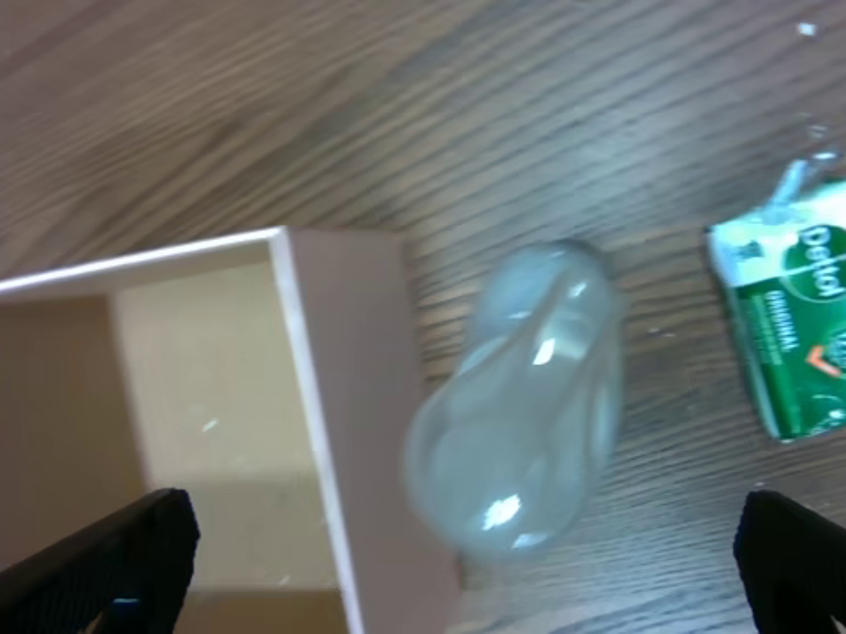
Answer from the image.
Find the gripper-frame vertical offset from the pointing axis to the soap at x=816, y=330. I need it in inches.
Down: 0.8 inches.

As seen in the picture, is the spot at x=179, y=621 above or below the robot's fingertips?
Below.

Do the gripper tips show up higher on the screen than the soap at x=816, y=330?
No.

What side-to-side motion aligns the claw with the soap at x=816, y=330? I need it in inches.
Right: 5.1 inches.

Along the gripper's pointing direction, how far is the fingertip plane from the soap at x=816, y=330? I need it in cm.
11.5 centimetres.

